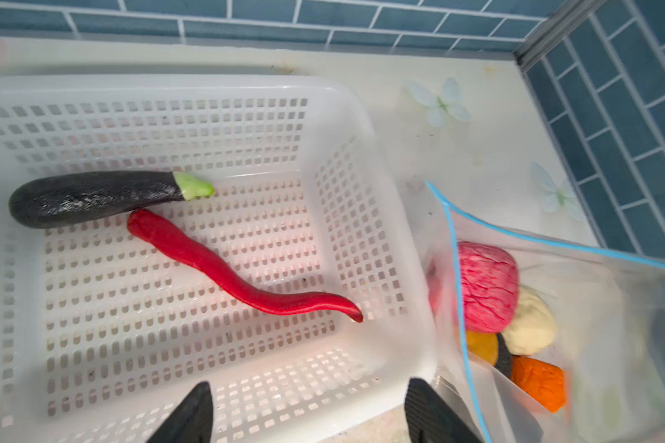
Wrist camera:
Prompt: If a banner gradually covered the image from the top down, which of the red chilli located at x=229, y=277 or the black eggplant located at x=89, y=198 would be hidden first?
Response: the black eggplant

Prompt: Is the black eggplant located at x=89, y=198 the wrong answer to 'which is more to the left in this image, the black eggplant located at x=89, y=198 or the red chilli located at x=229, y=277?'
Response: no

